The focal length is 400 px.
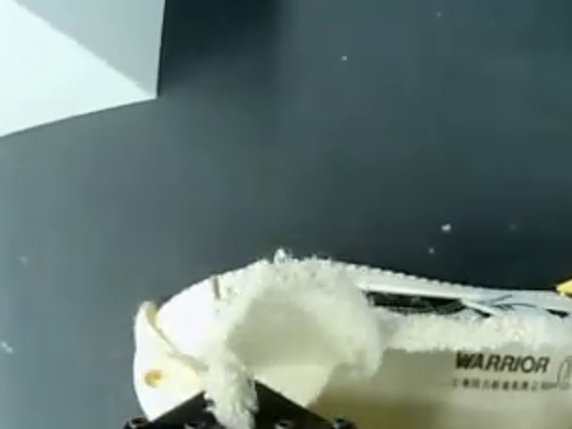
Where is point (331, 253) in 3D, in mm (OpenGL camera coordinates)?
(24, -20, -206)

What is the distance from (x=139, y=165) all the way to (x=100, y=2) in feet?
0.34

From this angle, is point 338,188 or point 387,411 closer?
point 387,411

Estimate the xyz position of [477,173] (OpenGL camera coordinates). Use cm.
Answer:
(10.4, 2.3, -19.6)

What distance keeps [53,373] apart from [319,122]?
24.5 centimetres

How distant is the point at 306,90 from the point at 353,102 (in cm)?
2.7

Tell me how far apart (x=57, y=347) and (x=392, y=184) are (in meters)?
0.24

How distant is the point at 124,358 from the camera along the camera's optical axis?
0.722 feet

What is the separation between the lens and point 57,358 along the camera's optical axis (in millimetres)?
230

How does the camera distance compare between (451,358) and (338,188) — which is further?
(338,188)

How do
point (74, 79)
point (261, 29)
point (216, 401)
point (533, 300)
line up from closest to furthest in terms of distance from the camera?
1. point (216, 401)
2. point (533, 300)
3. point (74, 79)
4. point (261, 29)

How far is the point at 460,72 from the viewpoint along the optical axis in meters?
0.20

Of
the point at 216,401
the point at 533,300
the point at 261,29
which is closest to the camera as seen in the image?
the point at 216,401

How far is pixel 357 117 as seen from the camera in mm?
211

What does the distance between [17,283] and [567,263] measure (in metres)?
0.36

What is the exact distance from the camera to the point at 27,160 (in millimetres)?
251

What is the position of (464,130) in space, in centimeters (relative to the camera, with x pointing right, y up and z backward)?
(9.8, 4.7, -19.9)

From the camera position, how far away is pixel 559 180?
18.6 cm

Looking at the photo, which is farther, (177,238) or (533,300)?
(177,238)

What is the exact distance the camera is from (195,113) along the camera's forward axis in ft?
0.75

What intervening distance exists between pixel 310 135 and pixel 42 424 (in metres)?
0.28

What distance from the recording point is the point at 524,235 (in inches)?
7.39

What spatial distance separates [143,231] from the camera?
226mm
